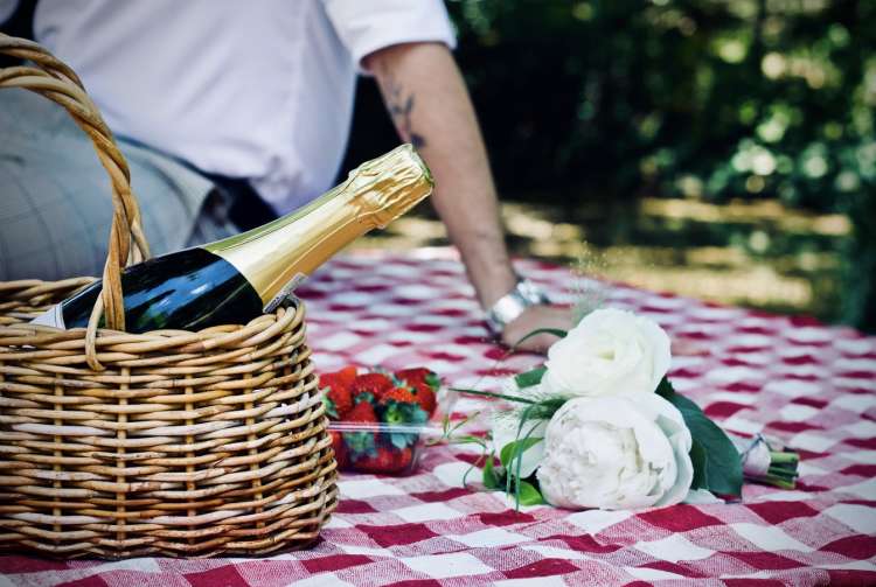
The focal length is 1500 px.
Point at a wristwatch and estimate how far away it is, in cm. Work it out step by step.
Position in the image: (514, 305)
Edges: (487, 325), (540, 287)
Apparent size = √((540 - 487)² + (325 - 287)²) = 65 px
Actual size ≈ 6.1 cm
Depth = focal length × actual size / apparent size = 1500 × 6.1 / 65 = 140.8 cm
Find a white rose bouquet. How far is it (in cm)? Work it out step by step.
Position in the image: (616, 426)
Edges: (459, 391), (795, 461)
Apparent size = √((795 - 459)² + (461 - 391)²) = 343 px
Actual size ≈ 23.0 cm
Depth = focal length × actual size / apparent size = 1500 × 23.0 / 343 = 100.6 cm
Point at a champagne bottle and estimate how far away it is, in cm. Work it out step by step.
Position in the image: (258, 257)
Edges: (34, 320), (430, 176)
Apparent size = √((430 - 34)² + (320 - 176)²) = 421 px
Actual size ≈ 26.4 cm
Depth = focal length × actual size / apparent size = 1500 × 26.4 / 421 = 94.1 cm
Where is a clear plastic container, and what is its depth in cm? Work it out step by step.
Position in the image: (388, 441)
Edges: (335, 458), (451, 412)
Apparent size = √((451 - 335)² + (458 - 412)²) = 125 px
Actual size ≈ 8.9 cm
Depth = focal length × actual size / apparent size = 1500 × 8.9 / 125 = 106.8 cm
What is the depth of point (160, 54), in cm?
147.4
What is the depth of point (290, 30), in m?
1.502
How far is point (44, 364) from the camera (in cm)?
85.9
